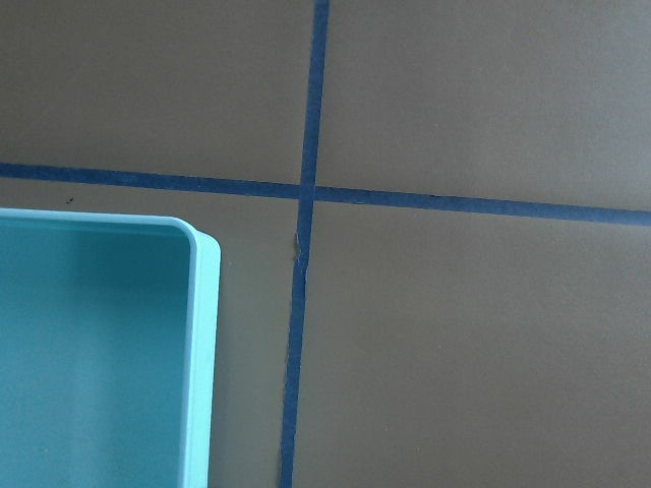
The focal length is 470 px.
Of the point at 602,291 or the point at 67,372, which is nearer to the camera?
the point at 67,372

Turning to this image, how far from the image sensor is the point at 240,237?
0.327m

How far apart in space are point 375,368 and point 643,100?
0.890 feet

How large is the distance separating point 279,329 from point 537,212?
0.201m

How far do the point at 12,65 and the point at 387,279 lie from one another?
297 millimetres

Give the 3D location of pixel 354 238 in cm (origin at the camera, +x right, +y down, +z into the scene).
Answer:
(2.0, -0.3, 33.0)

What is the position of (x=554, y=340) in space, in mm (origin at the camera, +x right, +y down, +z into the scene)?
(164, 70, 337)

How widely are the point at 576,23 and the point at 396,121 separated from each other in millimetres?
146

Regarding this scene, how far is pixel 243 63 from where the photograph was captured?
12.78 inches

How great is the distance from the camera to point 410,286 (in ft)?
1.090

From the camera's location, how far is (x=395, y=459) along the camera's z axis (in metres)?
0.335

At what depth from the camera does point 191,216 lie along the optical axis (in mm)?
326

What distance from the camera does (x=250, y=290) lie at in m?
0.329

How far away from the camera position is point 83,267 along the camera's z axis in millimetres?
317

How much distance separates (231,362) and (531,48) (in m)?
0.306

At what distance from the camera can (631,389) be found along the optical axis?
339mm

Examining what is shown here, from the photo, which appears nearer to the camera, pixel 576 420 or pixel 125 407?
pixel 125 407

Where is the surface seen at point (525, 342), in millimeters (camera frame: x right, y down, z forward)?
(143, 72, 336)

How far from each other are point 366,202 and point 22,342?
252mm

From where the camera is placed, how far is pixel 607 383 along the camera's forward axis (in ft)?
1.111
